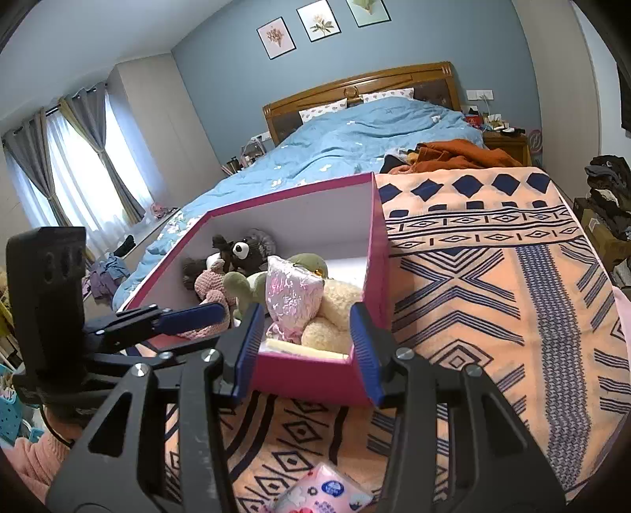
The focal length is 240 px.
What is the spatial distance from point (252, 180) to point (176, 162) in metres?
1.649

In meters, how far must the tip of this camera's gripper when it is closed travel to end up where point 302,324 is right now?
0.096

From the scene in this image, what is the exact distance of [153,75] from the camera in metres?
1.893

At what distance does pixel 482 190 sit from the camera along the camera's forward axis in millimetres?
337

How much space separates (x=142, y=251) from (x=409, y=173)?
2.348 m

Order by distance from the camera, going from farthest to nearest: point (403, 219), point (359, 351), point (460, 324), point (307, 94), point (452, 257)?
point (307, 94), point (403, 219), point (452, 257), point (460, 324), point (359, 351)

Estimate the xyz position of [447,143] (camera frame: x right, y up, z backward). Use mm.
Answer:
(414, 306, -574)

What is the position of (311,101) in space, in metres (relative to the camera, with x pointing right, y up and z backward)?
(0.053, 1.317, -1.898)

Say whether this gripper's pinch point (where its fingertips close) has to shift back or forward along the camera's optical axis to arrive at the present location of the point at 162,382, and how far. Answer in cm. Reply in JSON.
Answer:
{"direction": "back", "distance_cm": 6.6}

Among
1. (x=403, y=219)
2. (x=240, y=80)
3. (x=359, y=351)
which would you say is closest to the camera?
(x=359, y=351)

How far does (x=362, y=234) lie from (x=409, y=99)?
163.5cm

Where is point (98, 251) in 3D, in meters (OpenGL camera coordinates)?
(-2.173, -0.039, -1.849)

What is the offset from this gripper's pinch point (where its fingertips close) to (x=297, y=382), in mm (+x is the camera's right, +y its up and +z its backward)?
(-7, -60, -27)

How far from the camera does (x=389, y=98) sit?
145.3 centimetres

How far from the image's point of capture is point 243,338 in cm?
8.7

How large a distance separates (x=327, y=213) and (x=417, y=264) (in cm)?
14.1

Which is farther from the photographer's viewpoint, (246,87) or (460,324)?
(246,87)

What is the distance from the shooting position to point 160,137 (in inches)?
86.08

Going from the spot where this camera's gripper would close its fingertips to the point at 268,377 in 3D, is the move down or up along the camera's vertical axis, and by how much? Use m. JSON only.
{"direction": "down", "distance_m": 0.064}

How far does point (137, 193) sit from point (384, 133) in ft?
8.599

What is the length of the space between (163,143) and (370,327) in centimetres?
295.2

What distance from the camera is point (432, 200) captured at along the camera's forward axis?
0.369 metres

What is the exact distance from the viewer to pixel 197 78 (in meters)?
2.207

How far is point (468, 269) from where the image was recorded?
0.242 m

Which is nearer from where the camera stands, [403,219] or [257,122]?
[403,219]

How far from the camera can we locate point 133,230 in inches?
87.66

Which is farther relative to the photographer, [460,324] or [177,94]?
[177,94]
